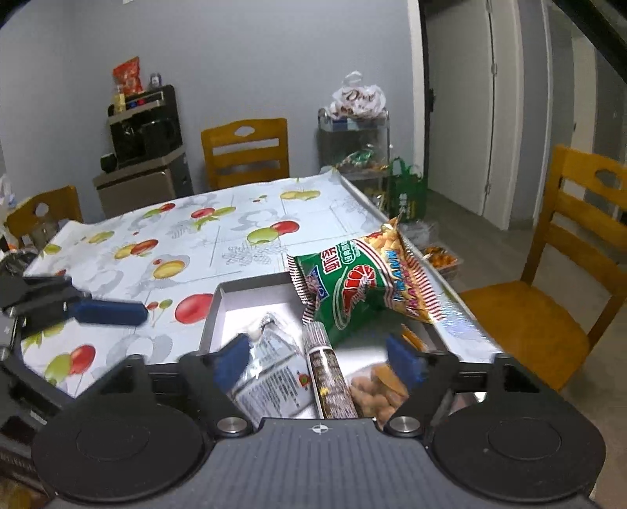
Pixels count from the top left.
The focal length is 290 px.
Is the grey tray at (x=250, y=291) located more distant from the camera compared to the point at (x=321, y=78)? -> No
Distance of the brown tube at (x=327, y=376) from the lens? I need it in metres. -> Looks like 0.203 m.
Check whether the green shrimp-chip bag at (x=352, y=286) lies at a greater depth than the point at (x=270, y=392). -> Yes
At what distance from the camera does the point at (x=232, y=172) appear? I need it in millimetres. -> Somewhere near 1428 mm.
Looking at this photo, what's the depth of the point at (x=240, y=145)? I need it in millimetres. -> It's about 1378 mm away.
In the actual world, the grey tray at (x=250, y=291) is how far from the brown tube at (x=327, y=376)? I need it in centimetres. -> Best guess: 14.8 cm.
